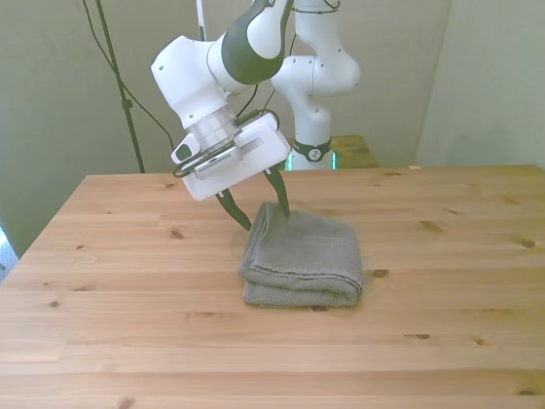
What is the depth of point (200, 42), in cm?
64.8
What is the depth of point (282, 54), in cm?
60.1
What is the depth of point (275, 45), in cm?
58.5
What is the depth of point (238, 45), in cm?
56.7
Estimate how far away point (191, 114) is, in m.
0.624
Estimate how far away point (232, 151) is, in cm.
66.2
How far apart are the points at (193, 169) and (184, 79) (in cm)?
16.1
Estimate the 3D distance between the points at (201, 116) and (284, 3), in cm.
22.5
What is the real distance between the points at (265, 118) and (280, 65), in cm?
8.5
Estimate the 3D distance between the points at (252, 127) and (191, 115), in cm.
10.1
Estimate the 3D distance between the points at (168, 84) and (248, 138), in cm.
15.3
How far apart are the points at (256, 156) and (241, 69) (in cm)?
14.4
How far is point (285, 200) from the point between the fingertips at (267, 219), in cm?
5.6
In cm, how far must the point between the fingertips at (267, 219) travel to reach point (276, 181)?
8.4
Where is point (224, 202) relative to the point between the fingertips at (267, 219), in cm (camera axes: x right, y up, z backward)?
-7.9, 3.3, 0.8
